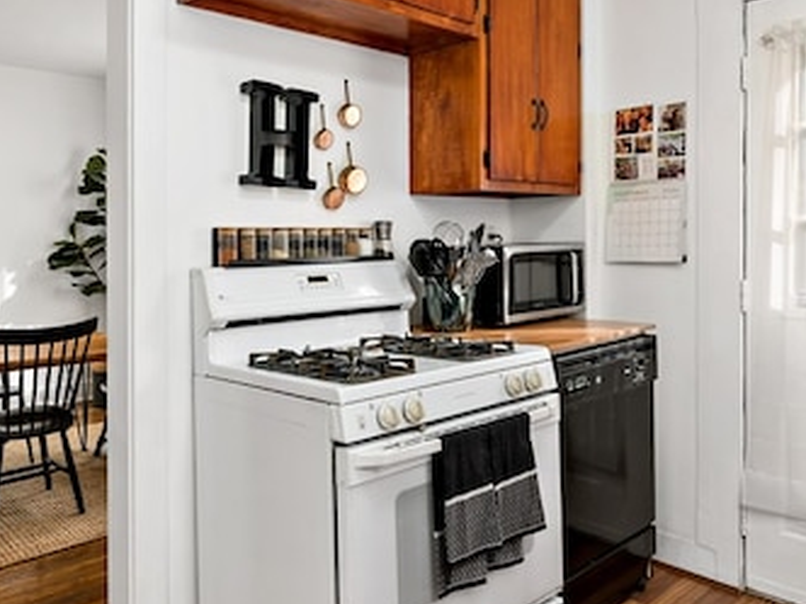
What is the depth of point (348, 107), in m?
2.61
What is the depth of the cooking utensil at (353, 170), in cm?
261.4
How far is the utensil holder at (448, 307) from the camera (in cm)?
269.9
